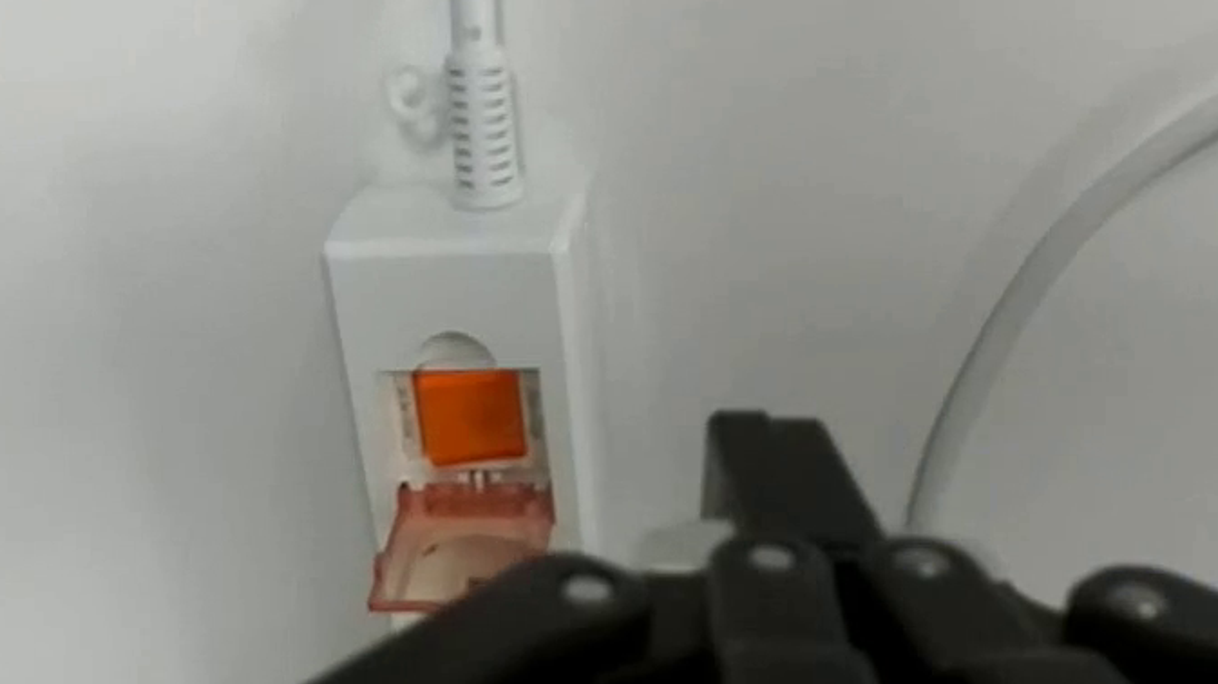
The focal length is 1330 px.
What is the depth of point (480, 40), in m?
0.25
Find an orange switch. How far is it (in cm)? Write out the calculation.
Position in the image: (466, 400)
Edge pixels: (418, 420), (524, 409)
Size in pixels = sqrt((524 - 418)**2 + (420 - 409)**2) = 107 px
True size ~ 2.1 cm
Depth = focal length * true size / size in pixels = 1330 * 2.1 / 107 = 26.1 cm
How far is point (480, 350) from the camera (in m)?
0.25
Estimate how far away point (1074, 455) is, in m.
0.28
